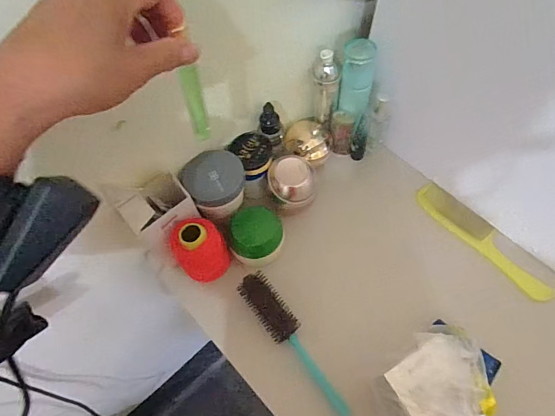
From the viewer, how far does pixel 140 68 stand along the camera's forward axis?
23.9 centimetres

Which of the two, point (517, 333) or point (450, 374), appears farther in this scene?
point (517, 333)

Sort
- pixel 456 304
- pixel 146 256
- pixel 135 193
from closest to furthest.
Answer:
pixel 135 193 < pixel 456 304 < pixel 146 256

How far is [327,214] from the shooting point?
54.9 cm

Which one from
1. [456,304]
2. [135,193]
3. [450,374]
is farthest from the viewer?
[456,304]

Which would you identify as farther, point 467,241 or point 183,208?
point 467,241

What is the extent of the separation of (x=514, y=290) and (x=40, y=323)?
1.875ft

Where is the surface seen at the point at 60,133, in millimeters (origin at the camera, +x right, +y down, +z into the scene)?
(-193, -67, 341)

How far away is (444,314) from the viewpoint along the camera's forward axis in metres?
0.47

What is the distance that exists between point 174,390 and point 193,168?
0.86 m

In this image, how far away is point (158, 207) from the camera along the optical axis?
45.2 centimetres

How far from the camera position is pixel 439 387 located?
0.36 m

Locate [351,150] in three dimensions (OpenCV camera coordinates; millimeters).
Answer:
(117, -91, 571)

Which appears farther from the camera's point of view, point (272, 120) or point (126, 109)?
point (272, 120)

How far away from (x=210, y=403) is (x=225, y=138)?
0.92 meters

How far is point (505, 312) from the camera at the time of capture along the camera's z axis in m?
0.46

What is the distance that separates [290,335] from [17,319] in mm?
287

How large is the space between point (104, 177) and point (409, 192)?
0.41 meters

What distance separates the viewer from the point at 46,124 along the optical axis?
21.3 centimetres

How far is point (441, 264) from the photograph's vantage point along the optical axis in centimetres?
49.4

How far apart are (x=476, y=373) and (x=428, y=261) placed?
16.5 cm

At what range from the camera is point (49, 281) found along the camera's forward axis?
0.44 m

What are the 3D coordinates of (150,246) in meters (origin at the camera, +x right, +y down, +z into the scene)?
(-0.172, 0.052, 0.515)
